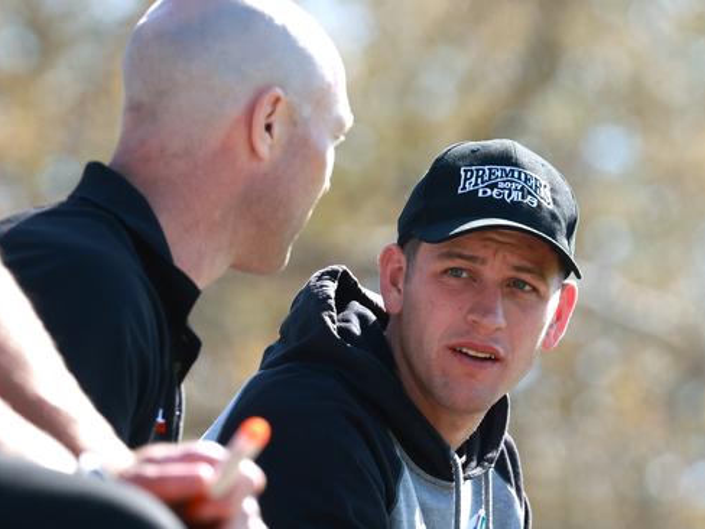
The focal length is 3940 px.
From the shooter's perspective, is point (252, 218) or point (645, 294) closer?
point (252, 218)

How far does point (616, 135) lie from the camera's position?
41.3 metres

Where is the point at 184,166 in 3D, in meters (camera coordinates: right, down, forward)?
(-0.34, -0.19, 7.85)

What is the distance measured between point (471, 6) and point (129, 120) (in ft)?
108

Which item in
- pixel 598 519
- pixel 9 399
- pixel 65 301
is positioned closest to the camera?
pixel 9 399

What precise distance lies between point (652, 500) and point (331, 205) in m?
4.31

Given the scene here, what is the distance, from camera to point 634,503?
3866 centimetres

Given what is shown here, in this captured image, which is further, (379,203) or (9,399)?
(379,203)

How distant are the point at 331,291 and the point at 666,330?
29309 mm

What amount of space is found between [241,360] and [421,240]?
27.5 meters

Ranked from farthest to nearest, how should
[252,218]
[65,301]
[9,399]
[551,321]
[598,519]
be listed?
[598,519]
[551,321]
[252,218]
[65,301]
[9,399]

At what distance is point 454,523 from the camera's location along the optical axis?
354 inches

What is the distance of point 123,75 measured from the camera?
839 cm

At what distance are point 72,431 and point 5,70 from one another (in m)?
32.9

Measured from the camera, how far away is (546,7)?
40.8 metres

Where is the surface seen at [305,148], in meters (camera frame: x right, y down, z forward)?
(-0.10, -0.24, 8.31)

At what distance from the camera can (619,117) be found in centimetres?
4116

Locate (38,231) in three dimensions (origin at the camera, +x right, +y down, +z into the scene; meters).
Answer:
(-0.57, -0.06, 7.10)

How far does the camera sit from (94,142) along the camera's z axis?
37335 millimetres

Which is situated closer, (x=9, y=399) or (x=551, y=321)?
(x=9, y=399)

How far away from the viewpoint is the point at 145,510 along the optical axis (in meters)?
4.28

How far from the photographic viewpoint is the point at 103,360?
267 inches

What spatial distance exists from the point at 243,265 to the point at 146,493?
3.69m
